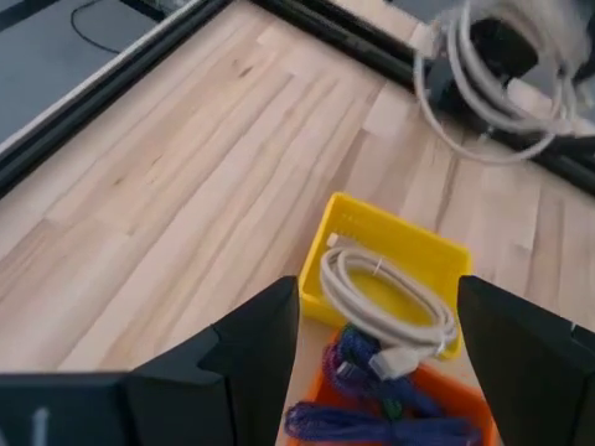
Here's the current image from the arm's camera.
Up/down to aim the gripper at the orange basket at (461,400) (camera frame): down
the yellow basket at (436,260) side relative to gripper (left/right): right
the yellow basket at (436,260) along-axis distance ahead of gripper: 0.28 m
axial distance tip to the orange basket at (461,400): 0.17 m
